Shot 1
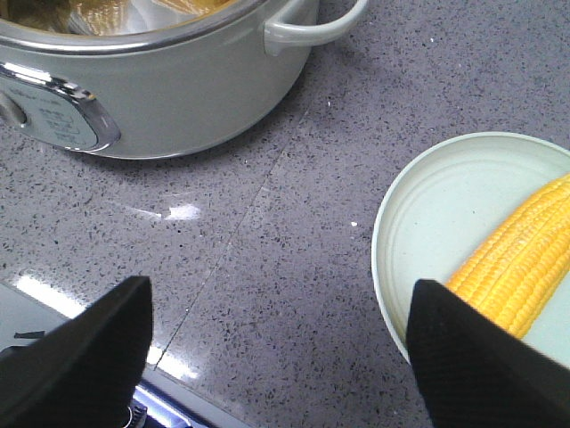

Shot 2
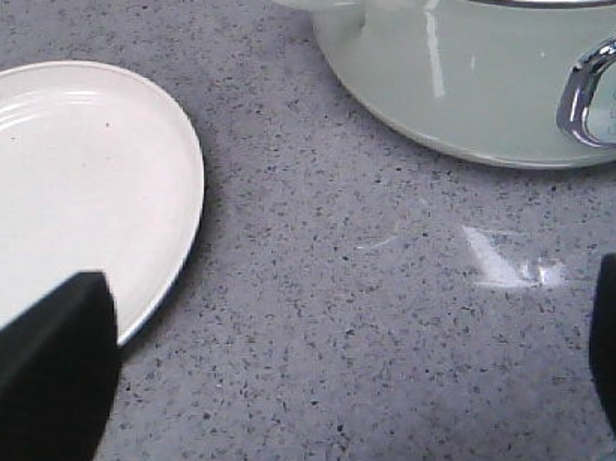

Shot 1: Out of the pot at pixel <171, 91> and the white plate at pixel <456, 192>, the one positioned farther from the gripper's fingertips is the white plate.
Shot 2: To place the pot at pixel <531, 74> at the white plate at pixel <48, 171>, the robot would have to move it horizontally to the left in the image.
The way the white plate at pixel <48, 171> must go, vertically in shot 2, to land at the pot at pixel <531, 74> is up.
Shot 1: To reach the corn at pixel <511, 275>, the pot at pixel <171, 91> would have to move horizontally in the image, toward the right.
